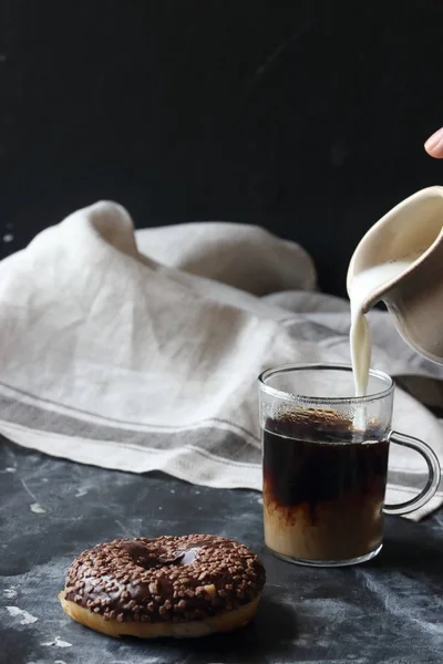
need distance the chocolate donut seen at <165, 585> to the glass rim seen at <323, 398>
Approx. 130 mm
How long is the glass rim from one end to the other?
Approx. 73 mm
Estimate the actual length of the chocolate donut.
Approx. 96 mm
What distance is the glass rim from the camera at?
Approx. 750 mm
